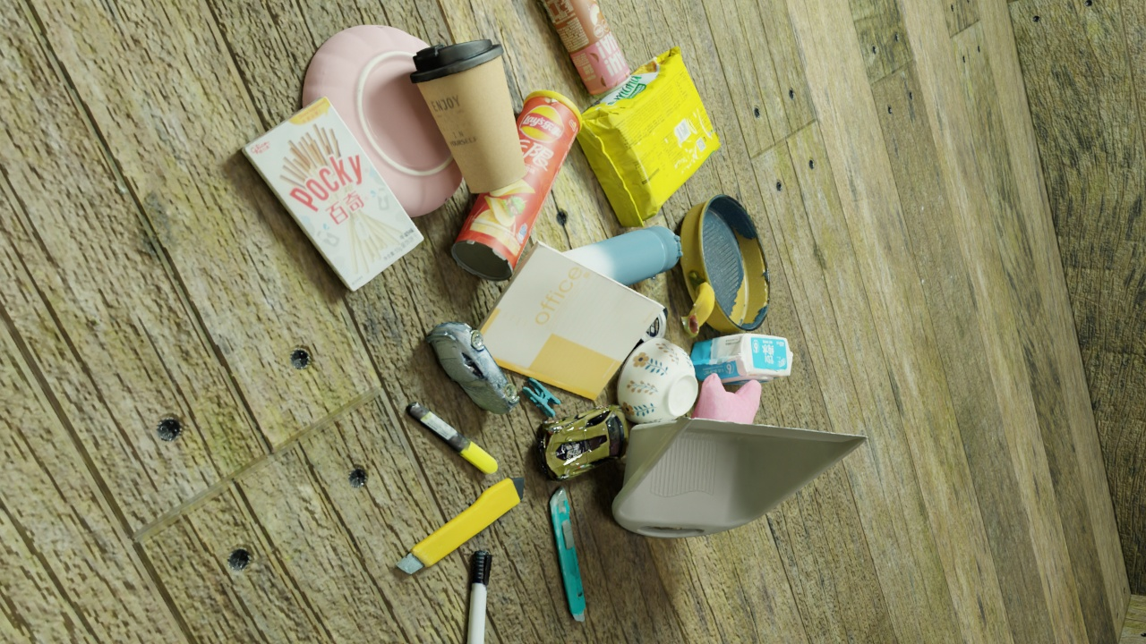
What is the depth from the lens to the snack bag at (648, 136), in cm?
107.2
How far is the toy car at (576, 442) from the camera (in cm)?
96.3
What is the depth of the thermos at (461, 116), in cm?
79.6
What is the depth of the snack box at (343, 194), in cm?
74.3
